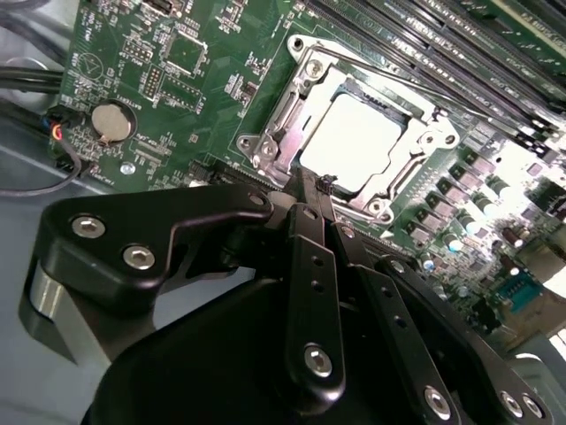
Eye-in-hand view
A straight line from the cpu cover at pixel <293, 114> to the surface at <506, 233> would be 6 in long.
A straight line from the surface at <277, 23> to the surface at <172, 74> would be 2 in long.
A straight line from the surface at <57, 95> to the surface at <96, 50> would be 2 in long.
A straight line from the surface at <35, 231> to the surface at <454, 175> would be 8 in long.
